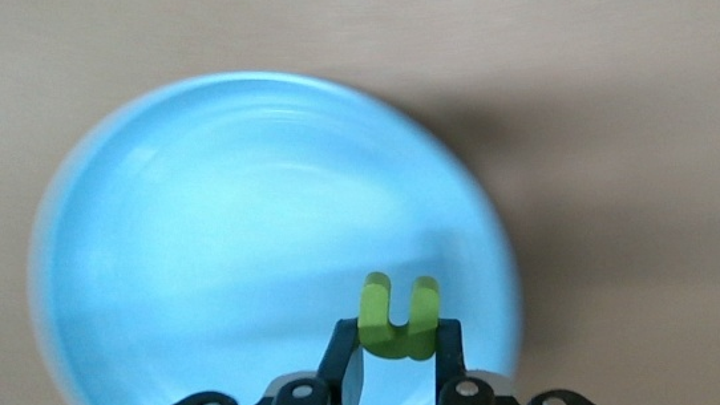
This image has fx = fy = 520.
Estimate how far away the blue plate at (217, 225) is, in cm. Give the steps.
Physical span ≈ 19.9 cm
Edges: (32, 276), (487, 203)
Apparent span = √((487 − 32)² + (276 − 203)²) = 461 px
Depth = focal length × physical span / apparent span = 520 × 19.9 / 461 = 22.4 cm
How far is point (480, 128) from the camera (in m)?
0.21
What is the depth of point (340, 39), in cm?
21.2
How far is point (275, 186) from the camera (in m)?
0.22
